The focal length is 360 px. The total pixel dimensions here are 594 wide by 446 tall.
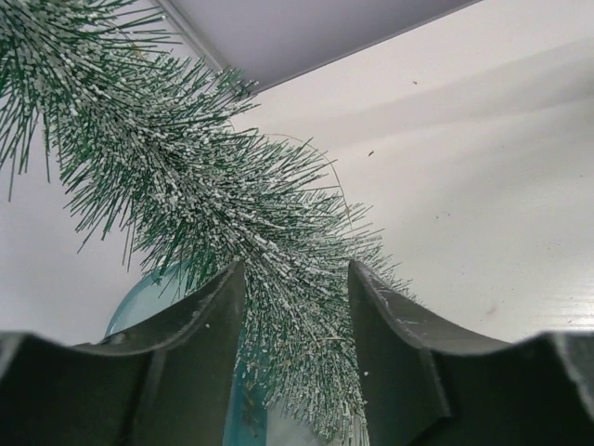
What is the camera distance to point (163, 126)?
0.537 feet

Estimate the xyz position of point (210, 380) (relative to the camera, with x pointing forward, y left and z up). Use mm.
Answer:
(89, 22, -38)

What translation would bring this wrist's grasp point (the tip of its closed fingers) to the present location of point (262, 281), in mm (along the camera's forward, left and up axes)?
(45, 19, -12)

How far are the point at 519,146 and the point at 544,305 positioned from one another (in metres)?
0.18

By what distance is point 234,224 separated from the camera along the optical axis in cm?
18.3

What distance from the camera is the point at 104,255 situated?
2.102 feet

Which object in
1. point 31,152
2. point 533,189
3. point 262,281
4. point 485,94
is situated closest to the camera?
point 262,281

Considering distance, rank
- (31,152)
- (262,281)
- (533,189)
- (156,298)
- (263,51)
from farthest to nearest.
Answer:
(263,51)
(31,152)
(156,298)
(533,189)
(262,281)

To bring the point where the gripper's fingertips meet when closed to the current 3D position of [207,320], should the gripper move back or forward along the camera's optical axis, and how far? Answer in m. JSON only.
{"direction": "back", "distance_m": 0.062}

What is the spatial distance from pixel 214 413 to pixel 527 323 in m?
0.30

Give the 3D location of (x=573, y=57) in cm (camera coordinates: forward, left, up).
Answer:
(41.3, -31.4, 19.4)

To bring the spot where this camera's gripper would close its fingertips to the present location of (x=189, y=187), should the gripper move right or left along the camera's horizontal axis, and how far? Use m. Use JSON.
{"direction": "left", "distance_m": 0.051}

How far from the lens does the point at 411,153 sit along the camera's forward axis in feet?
1.55

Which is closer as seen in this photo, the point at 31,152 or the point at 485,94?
the point at 485,94

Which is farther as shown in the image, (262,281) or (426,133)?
(426,133)

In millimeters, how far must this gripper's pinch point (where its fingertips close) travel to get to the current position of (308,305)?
64

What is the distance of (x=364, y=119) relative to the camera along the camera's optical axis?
56.4 centimetres

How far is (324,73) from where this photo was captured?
711 millimetres

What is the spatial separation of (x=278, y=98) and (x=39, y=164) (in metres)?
0.45

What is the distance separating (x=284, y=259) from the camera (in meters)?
0.20

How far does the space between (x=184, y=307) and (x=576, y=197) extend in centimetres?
37.2

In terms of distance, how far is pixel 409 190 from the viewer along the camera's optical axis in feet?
1.45

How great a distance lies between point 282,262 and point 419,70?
48.2 cm

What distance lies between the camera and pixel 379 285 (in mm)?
113

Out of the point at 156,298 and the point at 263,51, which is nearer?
the point at 156,298

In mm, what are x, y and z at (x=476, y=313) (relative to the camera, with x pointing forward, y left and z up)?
(326, -159, -79)

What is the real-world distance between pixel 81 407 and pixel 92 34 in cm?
17.0
